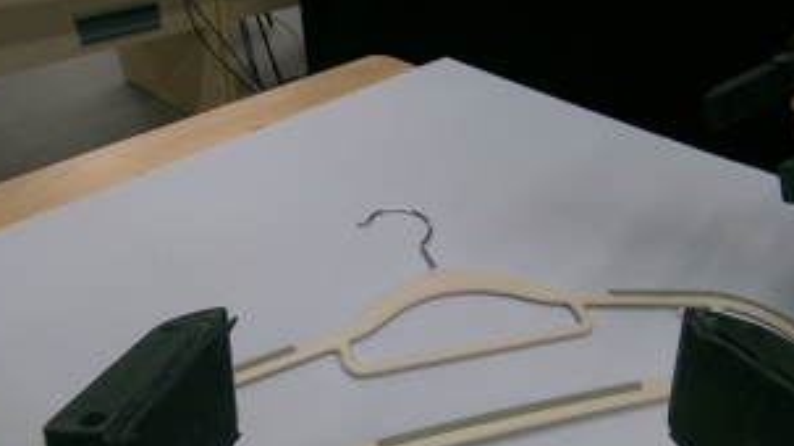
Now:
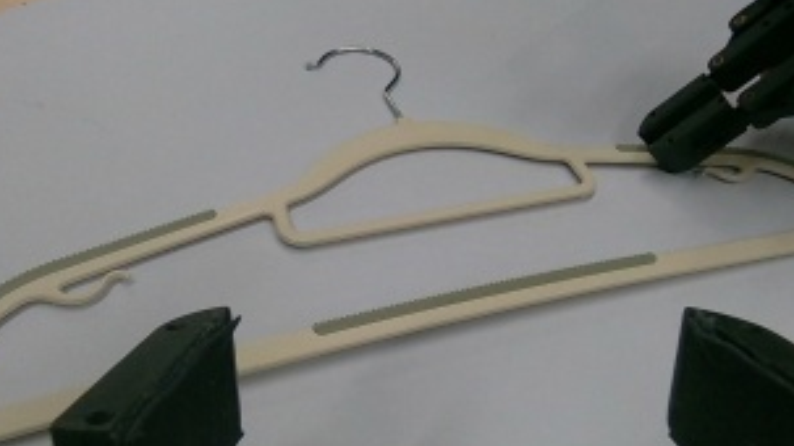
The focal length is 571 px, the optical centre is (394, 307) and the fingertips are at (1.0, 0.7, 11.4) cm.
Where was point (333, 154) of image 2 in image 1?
[383, 299]
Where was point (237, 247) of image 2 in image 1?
[312, 376]
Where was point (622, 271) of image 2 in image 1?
[615, 397]
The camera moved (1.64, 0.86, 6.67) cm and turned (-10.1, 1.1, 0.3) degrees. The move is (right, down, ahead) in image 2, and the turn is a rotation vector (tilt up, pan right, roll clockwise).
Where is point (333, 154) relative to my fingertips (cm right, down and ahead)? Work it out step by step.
Same point in image 1: (383, 299)
Lens distortion: small
With the camera's turn undone = (383, 299) rotated by (10.1, -1.1, -0.3) degrees = (371, 197)
Disparity in y = 197 - 154 = 43 px
Pixels from centre = 197 - 307 = -110 px
Depth = (focal length · move down - pixels from centre · move ahead) / disparity = (571 · 0.86 - (-110) · 6.67) / 43 = (491.06 - (-733.7)) / 43 = 1224.76 / 43 = 28.5 cm
Right of the camera = (x - centre x) · depth / focal length = (333 - 394) · 28.5 / 571 = -3.0 cm
Down from the camera = (y - centre y) · depth / focal length = (154 - 307) · 28.5 / 571 = -7.6 cm
Offset = (right, down, depth) - fingertips = (-3.0, -7.6, 28.5) - (1.0, 0.7, 11.4) = (-4.0, -8.3, 17.1) cm
Is that point where the fingertips would close? no
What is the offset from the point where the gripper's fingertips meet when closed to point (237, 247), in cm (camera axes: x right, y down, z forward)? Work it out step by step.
Same point in image 1: (312, 376)
Lens distortion: small
With the camera's turn undone = (312, 376) rotated by (10.1, -1.1, -0.3) degrees = (301, 275)
Disparity in x = 301 - 237 = 64 px
Pixels from centre = 301 - 394 = -93 px
Depth = (focal length · move right - pixels from centre · move ahead) / disparity = (571 · 1.64 - (-93) · 6.67) / 64 = (936.44 - (-620.31)) / 64 = 1556.75 / 64 = 24.3 cm
Right of the camera = (x - centre x) · depth / focal length = (237 - 394) · 24.3 / 571 = -6.7 cm
Down from the camera = (y - centre y) · depth / focal length = (247 - 307) · 24.3 / 571 = -2.6 cm
Offset = (right, down, depth) - fingertips = (-6.7, -2.6, 24.3) - (1.0, 0.7, 11.4) = (-7.7, -3.3, 12.9) cm
Is that point where the fingertips would close? no
